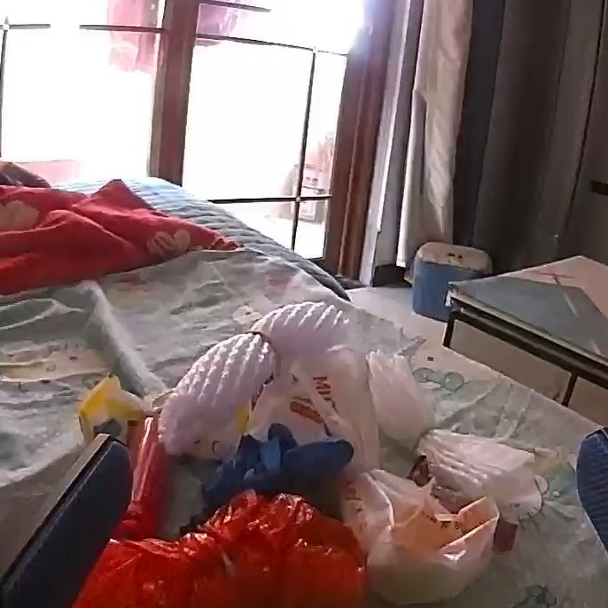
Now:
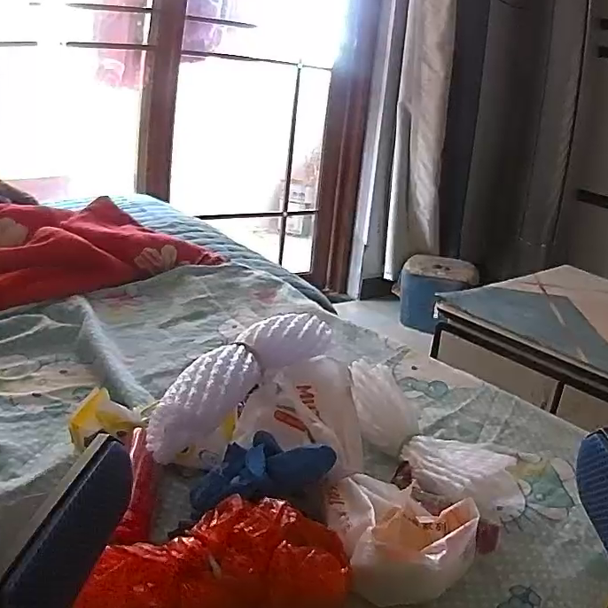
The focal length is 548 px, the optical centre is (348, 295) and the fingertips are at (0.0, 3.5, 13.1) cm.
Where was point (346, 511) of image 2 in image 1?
[363, 508]
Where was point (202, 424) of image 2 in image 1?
[216, 416]
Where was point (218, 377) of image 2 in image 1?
[233, 367]
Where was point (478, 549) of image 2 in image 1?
[495, 548]
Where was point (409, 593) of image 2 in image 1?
[427, 592]
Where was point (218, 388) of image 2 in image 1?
[233, 379]
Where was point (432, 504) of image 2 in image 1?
[451, 501]
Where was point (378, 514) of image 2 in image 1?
[396, 512]
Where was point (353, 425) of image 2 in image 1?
[369, 418]
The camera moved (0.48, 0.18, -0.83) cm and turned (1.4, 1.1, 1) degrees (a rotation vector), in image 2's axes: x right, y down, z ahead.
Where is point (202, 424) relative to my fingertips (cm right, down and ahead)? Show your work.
In image 1: (216, 416)
Lens distortion: small
Without the rotation = (216, 416) rotated by (-1.4, -1.1, -1) degrees = (206, 433)
Parallax in y = 433 - 424 = 9 px, too small to triangulate
Depth ~ 27.6 cm
Right of the camera ~ -7.7 cm
Down from the camera ~ 6.8 cm
From the fingertips = (right, down, depth) - fingertips = (-7.7, 6.8, 27.6) - (0.0, 3.5, 13.1) = (-7.7, 3.3, 14.5) cm
Between the fingers? no
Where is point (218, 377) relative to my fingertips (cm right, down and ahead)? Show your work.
In image 1: (233, 367)
Lens distortion: small
Without the rotation = (233, 367) rotated by (-1.4, -1.1, -1) degrees = (223, 383)
Parallax in y = 383 - 377 = 6 px, too small to triangulate
Depth ~ 29.1 cm
Right of the camera ~ -7.1 cm
Down from the camera ~ 4.4 cm
From the fingertips = (right, down, depth) - fingertips = (-7.1, 4.4, 29.1) - (0.0, 3.5, 13.1) = (-7.1, 0.9, 16.0) cm
Between the fingers? no
